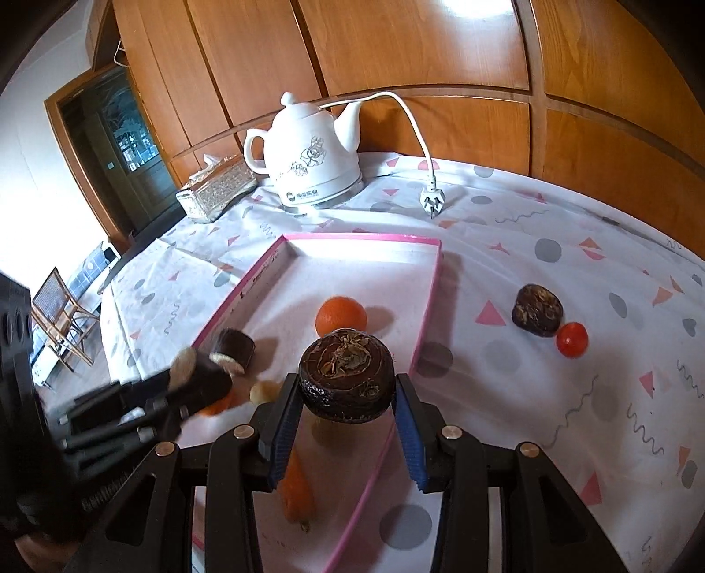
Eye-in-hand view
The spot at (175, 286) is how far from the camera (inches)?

14.7

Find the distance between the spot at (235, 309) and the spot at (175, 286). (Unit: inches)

7.9

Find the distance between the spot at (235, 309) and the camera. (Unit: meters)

0.259

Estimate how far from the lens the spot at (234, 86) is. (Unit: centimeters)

48.2

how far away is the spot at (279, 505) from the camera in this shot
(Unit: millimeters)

137

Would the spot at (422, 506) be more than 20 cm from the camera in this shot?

no

